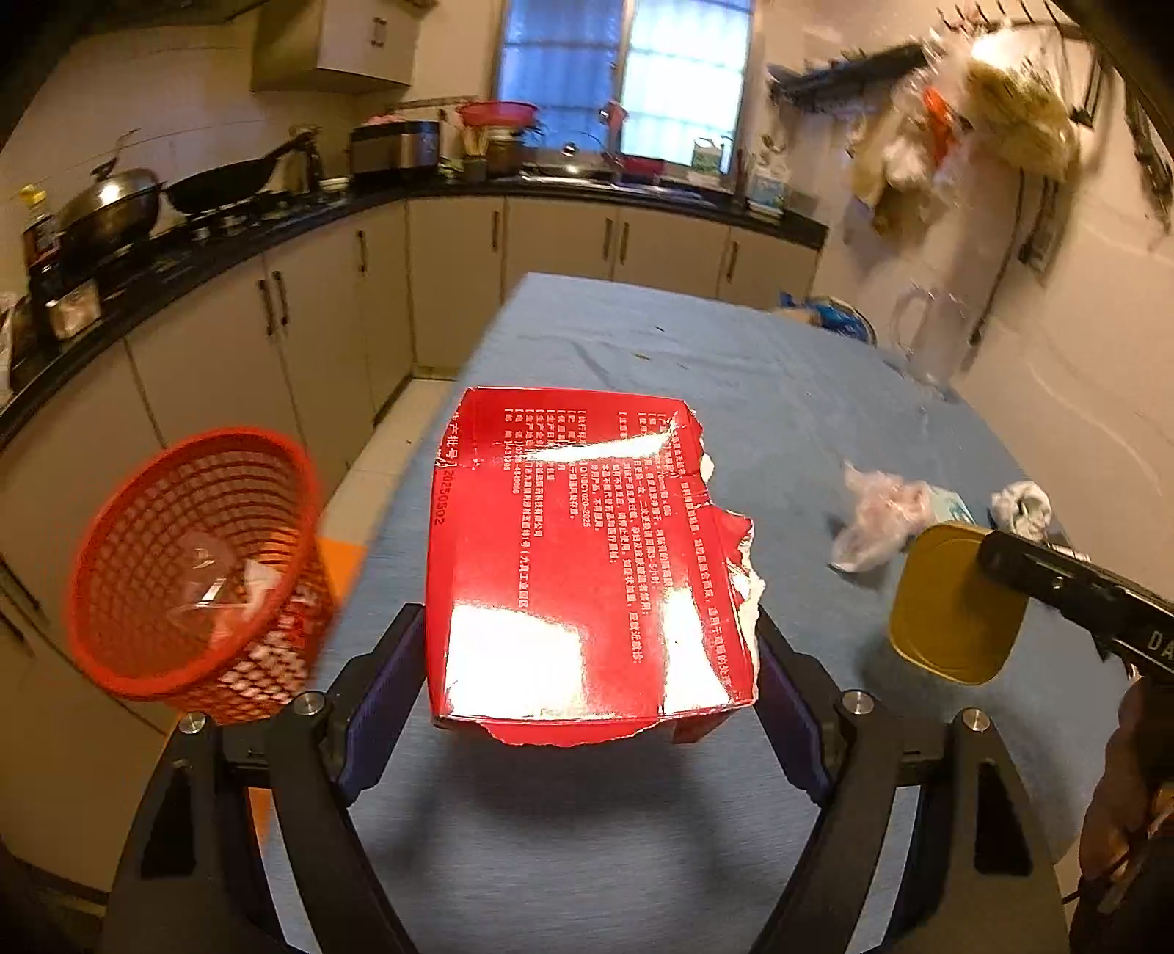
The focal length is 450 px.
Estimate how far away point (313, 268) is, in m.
0.851
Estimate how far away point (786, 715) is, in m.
0.078
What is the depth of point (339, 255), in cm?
94.6
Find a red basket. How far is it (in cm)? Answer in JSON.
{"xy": [242, 485], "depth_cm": 27.3}
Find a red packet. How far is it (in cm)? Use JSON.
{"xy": [593, 601], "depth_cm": 10.9}
